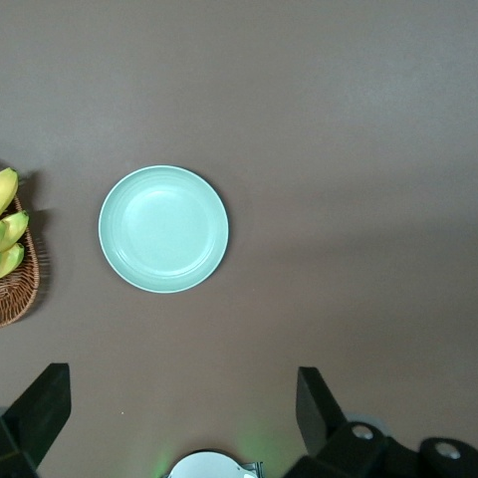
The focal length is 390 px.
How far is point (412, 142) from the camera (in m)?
0.59
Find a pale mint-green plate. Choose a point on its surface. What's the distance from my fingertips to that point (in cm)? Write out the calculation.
Where the fingertips would meet: at (184, 389), depth ≈ 16.4 cm
Pale mint-green plate: at (163, 229), depth ≈ 60.8 cm
Forward = object depth - fingertip depth = 60.8 - 16.4 = 44.4 cm
Right of the fingertips ≈ -6.0 cm
Down from the fingertips ≈ -8.4 cm
Total distance = √(forward² + right² + down²) = √(44.4² + (-6.0)² + (-8.4)²) = 45.6 cm
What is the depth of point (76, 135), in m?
0.58
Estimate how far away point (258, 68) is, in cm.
56.3
